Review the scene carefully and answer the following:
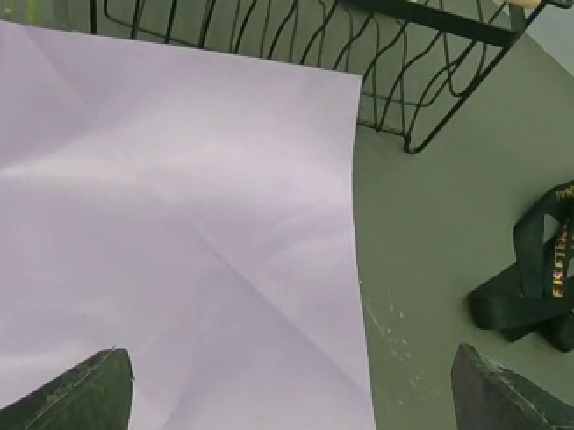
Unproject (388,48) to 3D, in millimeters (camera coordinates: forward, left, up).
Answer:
(655, -95, 154)

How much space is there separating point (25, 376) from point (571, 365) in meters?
0.414

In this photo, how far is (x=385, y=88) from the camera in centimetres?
65.0

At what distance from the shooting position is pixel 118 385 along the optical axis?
0.138 metres

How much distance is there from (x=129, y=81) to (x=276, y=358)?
8.62 inches

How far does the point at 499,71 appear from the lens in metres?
0.727

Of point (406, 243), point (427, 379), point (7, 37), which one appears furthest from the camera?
point (406, 243)

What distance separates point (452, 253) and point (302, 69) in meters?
0.194

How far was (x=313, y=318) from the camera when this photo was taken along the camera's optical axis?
0.496 metres

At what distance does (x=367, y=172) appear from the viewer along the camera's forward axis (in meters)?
0.592

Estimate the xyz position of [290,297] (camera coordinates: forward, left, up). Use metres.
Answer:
(0.500, -0.002, -0.061)

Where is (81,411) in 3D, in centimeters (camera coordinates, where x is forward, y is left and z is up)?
(11.4, 3.5, -3.3)

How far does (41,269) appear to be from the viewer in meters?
0.453

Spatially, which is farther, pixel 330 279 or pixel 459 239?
pixel 459 239

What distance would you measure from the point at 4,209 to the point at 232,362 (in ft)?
0.614

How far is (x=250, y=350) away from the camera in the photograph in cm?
46.8

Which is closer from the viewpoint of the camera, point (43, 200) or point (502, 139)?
point (43, 200)

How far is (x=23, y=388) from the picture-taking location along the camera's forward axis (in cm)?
40.7

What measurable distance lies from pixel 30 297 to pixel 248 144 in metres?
0.196

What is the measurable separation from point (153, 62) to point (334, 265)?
197mm

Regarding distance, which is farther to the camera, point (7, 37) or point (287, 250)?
point (287, 250)

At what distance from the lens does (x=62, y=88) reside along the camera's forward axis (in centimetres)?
47.4

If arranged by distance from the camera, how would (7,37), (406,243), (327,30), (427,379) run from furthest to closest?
1. (327,30)
2. (406,243)
3. (427,379)
4. (7,37)
